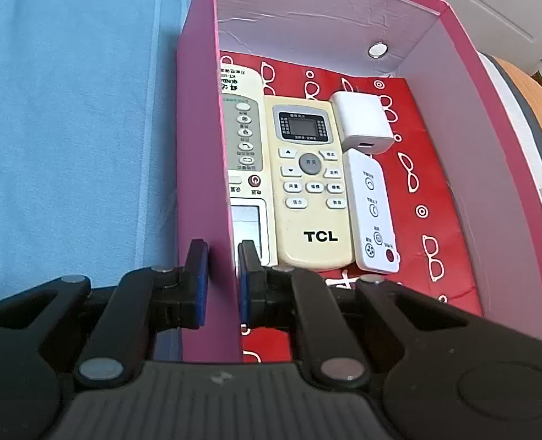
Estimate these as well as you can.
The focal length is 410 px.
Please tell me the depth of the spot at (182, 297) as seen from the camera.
9.9 centimeters
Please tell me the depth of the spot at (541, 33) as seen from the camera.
135.8 centimeters
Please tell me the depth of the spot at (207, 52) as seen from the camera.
18.5 centimeters
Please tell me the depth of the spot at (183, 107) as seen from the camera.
23.8 centimeters
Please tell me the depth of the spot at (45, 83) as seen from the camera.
24.5 centimeters
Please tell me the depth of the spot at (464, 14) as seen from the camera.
129.2 centimeters
